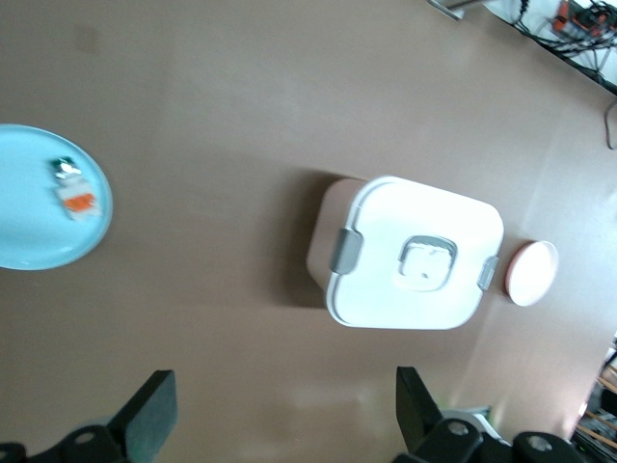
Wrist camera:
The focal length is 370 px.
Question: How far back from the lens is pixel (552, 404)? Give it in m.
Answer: 1.302

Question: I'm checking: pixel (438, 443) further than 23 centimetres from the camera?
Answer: no

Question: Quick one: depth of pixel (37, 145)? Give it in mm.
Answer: 463

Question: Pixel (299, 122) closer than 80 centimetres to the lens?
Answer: yes

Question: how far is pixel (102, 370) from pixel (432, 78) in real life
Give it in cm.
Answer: 75.7

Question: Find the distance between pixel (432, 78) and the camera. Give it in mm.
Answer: 690

